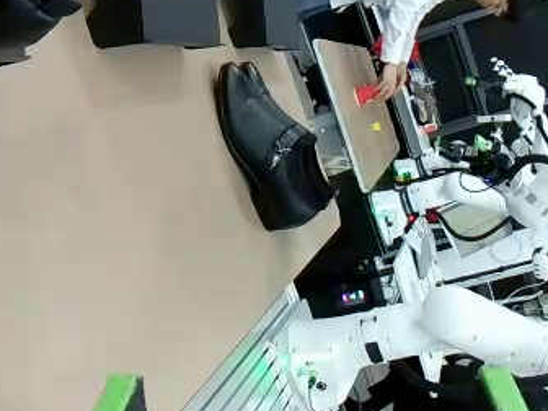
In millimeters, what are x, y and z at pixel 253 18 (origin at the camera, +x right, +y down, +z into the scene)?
(-38, -321, 986)

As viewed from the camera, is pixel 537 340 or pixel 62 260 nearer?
pixel 62 260

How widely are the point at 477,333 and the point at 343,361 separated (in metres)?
0.27

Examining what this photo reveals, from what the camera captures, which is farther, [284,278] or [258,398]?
[258,398]

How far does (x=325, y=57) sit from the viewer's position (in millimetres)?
2062

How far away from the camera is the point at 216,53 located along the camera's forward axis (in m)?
0.92

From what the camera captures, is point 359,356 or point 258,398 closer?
point 258,398

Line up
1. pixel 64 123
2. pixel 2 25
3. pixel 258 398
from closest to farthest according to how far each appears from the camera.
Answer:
1. pixel 2 25
2. pixel 64 123
3. pixel 258 398

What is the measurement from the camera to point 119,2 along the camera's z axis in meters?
0.60

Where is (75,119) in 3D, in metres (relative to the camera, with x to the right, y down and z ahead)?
(-0.195, -0.084, 0.557)

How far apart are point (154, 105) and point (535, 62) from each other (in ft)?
13.32

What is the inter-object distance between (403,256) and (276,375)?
1.47 meters

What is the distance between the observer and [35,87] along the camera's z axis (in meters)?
0.51

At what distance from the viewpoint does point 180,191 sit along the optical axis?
2.324ft

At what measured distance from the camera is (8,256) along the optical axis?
432mm

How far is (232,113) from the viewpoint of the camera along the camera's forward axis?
33.90 inches

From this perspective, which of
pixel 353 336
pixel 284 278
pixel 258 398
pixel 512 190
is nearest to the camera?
pixel 284 278

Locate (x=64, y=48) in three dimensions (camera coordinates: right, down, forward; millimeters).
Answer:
(-215, -160, 565)

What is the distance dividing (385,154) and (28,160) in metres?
2.21

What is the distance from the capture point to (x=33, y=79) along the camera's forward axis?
0.51 metres

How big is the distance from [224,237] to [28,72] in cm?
35.7

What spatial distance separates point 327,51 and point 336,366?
1325 mm

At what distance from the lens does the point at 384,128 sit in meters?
2.67
